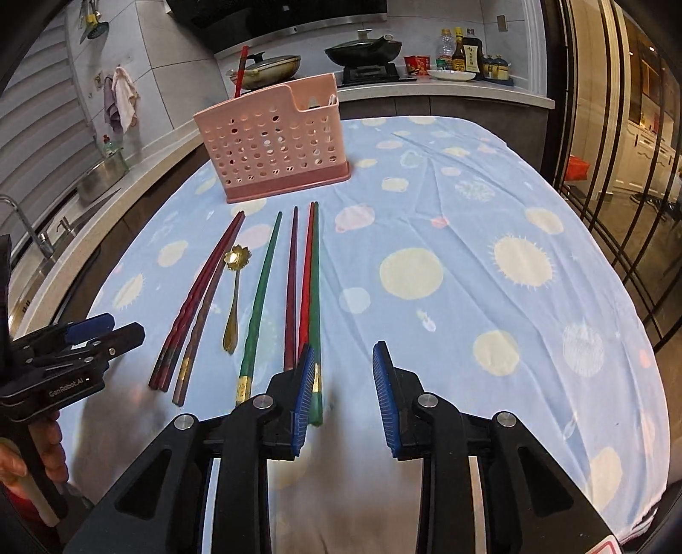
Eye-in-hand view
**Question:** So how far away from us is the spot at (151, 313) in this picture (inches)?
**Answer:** 9 in or so.

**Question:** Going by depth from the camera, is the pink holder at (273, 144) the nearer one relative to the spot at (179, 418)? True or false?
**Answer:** false

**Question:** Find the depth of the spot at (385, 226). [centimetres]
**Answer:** 25 cm or so.

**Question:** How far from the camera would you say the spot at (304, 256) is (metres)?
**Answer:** 0.24 m from the camera.

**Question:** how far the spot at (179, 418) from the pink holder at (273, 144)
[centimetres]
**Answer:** That's roughly 32 cm.

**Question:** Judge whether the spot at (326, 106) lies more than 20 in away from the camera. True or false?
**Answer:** false

